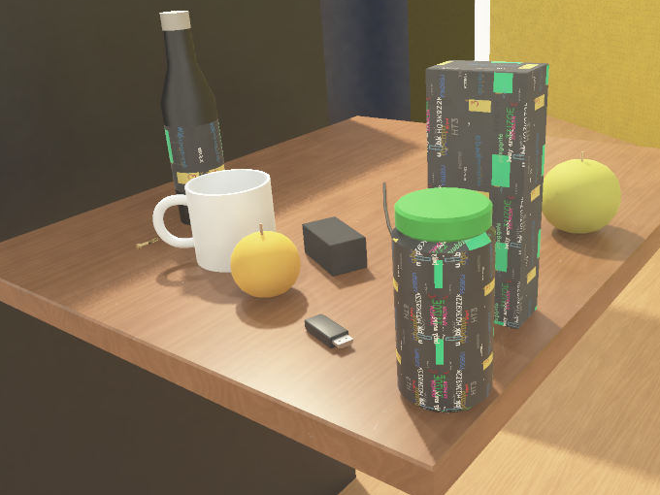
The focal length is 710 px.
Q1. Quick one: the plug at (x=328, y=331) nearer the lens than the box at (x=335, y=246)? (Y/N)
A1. Y

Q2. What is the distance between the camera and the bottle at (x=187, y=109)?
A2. I'd estimate 767 millimeters.

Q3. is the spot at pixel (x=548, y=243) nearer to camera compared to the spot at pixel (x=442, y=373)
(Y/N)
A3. N

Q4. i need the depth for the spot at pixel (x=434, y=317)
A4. The spot at pixel (x=434, y=317) sits about 427 millimeters away.

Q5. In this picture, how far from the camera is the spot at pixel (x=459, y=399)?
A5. About 449 millimeters.

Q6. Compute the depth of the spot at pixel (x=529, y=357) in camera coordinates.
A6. The depth is 513 millimeters.

